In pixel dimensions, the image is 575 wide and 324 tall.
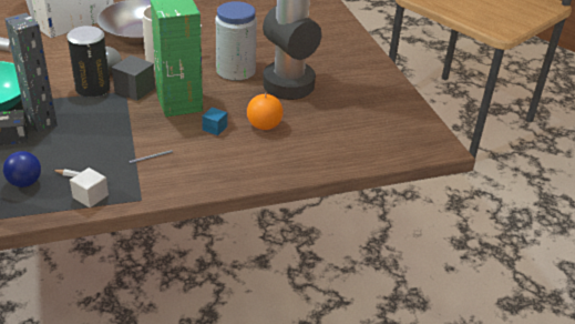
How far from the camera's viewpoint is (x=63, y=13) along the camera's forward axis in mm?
1491

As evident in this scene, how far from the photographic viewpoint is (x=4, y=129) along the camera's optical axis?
117.4cm

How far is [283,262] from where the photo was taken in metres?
1.929

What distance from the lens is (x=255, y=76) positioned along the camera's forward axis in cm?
141.7

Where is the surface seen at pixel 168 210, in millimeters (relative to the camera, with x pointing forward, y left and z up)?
(1088, 186, -75)

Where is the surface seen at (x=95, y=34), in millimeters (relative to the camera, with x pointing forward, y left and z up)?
(1266, 350, 232)

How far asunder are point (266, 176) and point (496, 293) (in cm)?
99.0

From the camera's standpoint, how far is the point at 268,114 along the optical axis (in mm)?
1230

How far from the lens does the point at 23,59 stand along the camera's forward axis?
1136mm

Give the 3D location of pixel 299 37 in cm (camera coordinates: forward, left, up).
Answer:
(127.5, -2.2, 22.9)

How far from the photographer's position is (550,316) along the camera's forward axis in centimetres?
182.5

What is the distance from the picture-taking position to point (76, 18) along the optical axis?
59.84 inches

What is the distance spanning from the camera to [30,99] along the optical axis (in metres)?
1.184
